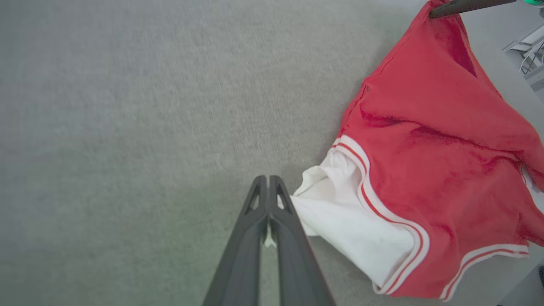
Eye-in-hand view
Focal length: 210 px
> Work out which of the point at <66, 199> and the point at <233, 35> is closer to the camera.
the point at <66, 199>
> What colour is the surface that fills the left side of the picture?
The surface is grey.
> Less than 0.1 m between the lens and the garment at pixel <429, 148>? True or false?
false
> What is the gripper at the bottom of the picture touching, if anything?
Its tips are at a white part of the crumpled fabric.
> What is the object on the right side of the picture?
It is a crumpled piece of cloth that looks like a garment.
> I want to know how far the point at <332, 95> is from the camera. [m]
0.211 m
